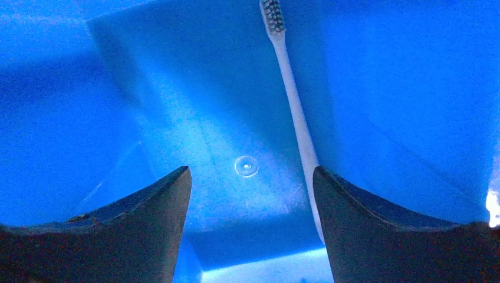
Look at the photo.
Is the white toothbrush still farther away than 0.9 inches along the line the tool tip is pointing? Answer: Yes.
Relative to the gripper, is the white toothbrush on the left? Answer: No.
